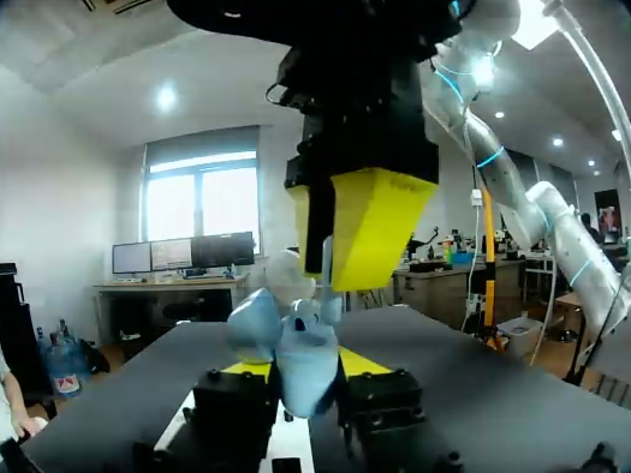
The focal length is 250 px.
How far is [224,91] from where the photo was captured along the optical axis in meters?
2.07

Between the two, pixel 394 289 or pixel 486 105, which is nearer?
pixel 394 289

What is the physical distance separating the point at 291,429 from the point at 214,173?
122.15 inches

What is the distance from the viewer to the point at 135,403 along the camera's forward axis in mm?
218

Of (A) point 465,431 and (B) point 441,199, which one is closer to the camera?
(A) point 465,431

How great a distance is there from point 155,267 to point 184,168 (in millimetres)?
1310

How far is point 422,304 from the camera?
147.5cm

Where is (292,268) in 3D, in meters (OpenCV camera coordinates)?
(-0.122, 0.170, 1.345)

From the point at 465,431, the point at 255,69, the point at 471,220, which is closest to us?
the point at 465,431

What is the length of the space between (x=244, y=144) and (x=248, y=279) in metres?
1.60

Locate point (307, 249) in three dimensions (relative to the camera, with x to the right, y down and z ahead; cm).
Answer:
(-0.3, 0.5, 9.7)

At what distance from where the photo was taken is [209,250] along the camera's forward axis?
237.9 cm

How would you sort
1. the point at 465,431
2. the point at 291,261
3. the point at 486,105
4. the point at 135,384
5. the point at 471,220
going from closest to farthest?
the point at 465,431
the point at 135,384
the point at 291,261
the point at 486,105
the point at 471,220

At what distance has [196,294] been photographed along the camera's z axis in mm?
2229

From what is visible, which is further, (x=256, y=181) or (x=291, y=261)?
(x=256, y=181)

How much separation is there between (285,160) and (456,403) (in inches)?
116.20

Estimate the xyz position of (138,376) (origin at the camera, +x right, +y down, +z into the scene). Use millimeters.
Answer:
(-296, 230, 298)

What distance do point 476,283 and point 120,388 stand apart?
78.75 inches

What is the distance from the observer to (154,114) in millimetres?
2097

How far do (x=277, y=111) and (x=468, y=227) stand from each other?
2.73 m

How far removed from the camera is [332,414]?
0.24 meters

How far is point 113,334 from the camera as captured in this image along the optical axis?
207.1 cm

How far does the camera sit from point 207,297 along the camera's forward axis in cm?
210.9
